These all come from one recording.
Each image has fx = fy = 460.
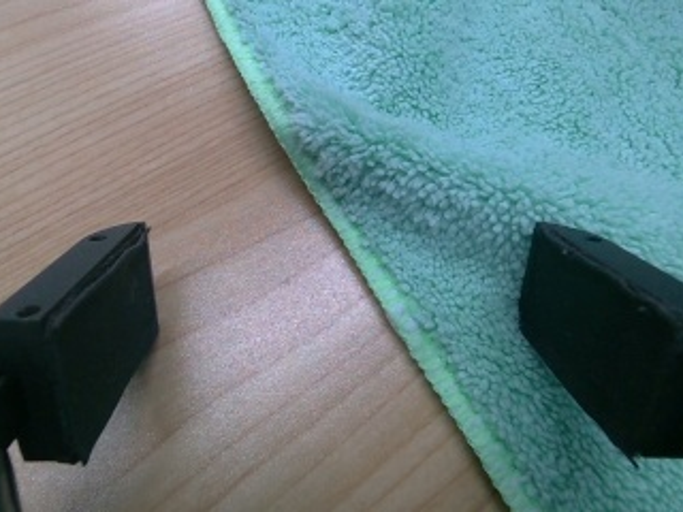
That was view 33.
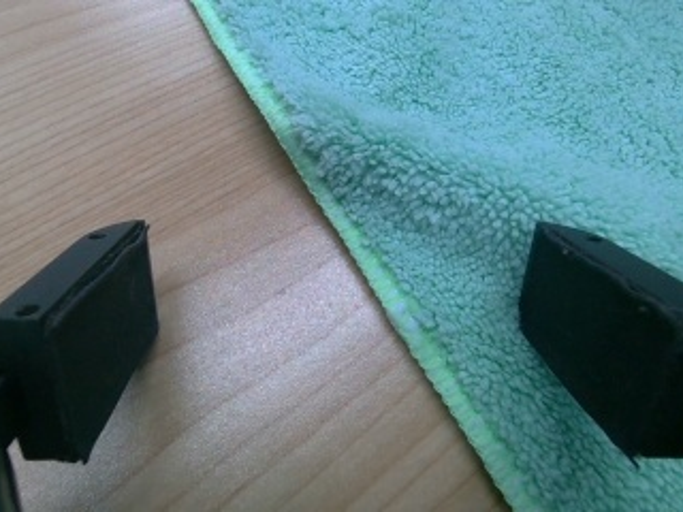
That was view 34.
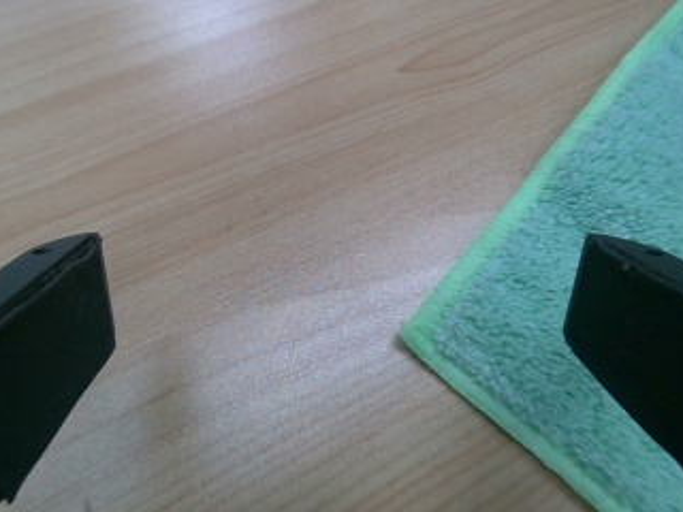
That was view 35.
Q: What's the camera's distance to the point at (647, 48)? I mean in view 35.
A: 0.175 meters
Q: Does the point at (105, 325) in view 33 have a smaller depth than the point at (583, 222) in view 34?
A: Yes
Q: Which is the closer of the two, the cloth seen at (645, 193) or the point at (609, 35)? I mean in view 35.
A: The cloth seen at (645, 193)
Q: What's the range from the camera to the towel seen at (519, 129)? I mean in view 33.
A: 0.121 meters
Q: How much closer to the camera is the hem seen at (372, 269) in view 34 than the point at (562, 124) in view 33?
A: 0.024 meters
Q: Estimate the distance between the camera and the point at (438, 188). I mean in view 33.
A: 0.102 meters
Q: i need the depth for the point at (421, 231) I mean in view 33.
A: 0.103 meters
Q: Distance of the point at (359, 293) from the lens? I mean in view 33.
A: 0.103 meters
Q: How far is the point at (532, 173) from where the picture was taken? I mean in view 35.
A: 0.151 meters
